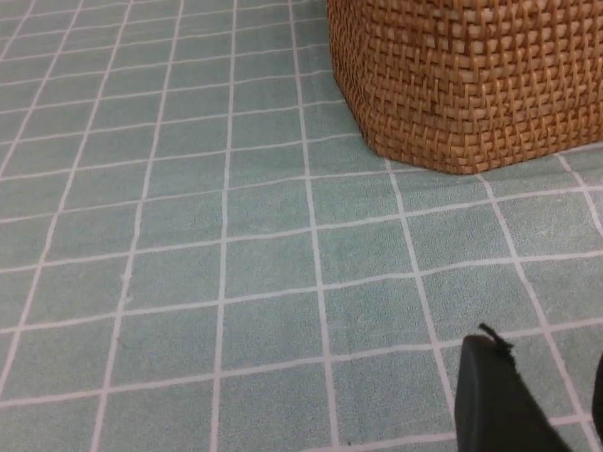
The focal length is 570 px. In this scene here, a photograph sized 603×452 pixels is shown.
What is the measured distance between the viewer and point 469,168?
31.1 centimetres

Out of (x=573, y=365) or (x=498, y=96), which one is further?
(x=498, y=96)

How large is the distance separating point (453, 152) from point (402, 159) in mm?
33

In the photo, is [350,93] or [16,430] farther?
[350,93]

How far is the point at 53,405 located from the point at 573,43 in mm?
290

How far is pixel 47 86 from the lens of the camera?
43.5 centimetres

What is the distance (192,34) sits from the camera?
472 mm

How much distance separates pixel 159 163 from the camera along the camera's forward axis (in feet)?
1.16

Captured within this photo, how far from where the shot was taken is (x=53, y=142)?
381mm

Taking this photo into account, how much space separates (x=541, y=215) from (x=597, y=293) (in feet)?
0.17

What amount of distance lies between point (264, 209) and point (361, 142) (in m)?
0.08

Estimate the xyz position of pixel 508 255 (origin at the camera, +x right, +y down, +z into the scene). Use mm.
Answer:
(101, 15, 273)

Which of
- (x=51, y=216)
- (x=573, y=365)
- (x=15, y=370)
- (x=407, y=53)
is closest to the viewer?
(x=573, y=365)

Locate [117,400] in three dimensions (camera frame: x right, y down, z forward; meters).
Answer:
(-0.077, 0.073, 0.241)

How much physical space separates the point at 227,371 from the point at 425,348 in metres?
0.09

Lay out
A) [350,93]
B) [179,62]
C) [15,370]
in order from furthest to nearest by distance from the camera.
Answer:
[179,62], [350,93], [15,370]

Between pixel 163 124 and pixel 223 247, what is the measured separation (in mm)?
128

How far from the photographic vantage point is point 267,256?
0.29 meters

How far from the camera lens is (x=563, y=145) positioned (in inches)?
12.45

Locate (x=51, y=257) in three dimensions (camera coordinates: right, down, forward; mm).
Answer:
(-131, 16, 305)

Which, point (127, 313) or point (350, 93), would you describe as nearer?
point (127, 313)

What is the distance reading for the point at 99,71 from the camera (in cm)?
44.2

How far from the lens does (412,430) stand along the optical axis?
0.22 metres
